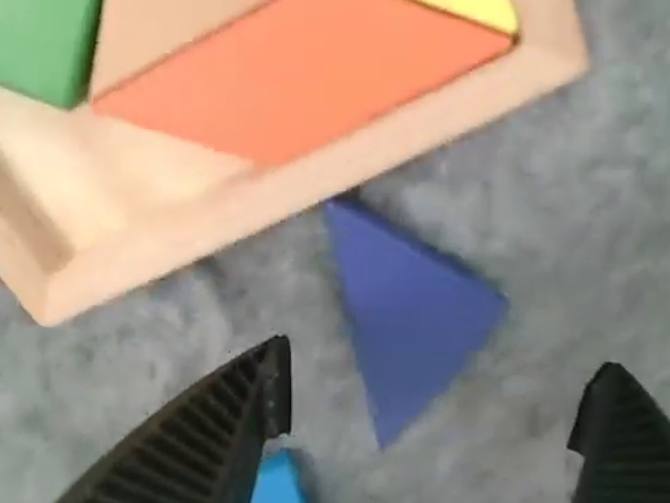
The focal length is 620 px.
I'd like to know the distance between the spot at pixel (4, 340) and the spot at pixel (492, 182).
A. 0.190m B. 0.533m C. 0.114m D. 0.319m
C.
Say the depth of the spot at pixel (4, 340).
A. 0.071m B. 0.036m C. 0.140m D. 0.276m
C.
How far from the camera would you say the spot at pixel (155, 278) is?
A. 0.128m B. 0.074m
A.
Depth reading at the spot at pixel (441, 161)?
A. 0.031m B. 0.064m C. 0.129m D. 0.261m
C.
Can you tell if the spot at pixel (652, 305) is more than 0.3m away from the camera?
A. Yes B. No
B.
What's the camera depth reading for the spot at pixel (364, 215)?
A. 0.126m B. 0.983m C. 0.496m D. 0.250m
A.
